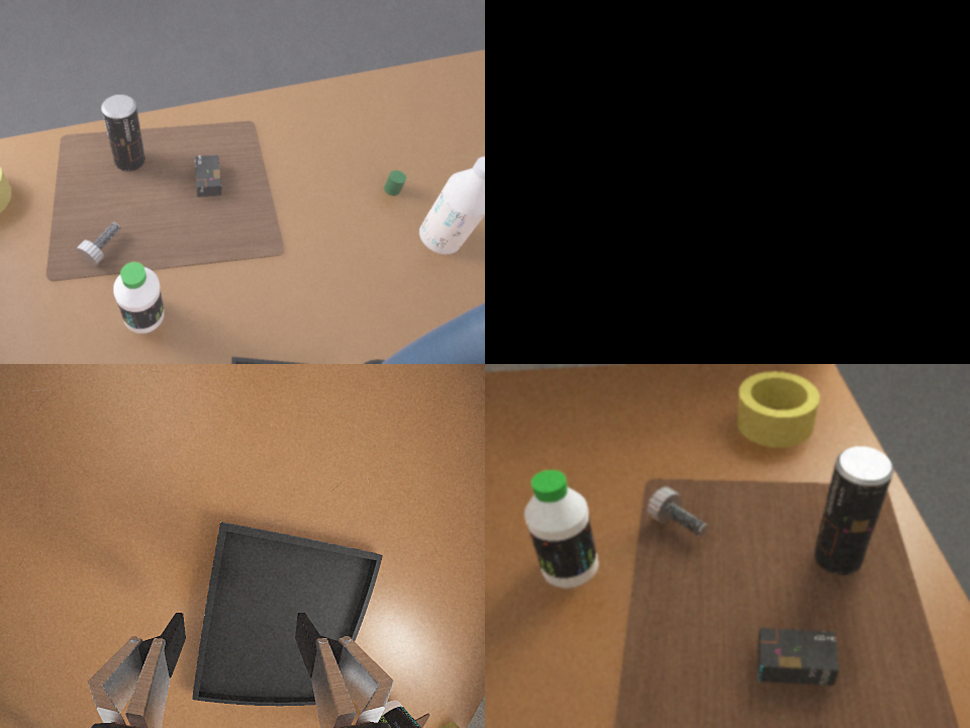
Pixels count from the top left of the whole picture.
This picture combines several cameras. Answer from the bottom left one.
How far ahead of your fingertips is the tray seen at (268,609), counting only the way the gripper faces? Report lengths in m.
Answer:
About 0.034 meters, forward only.
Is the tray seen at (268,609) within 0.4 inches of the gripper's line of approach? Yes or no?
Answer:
No
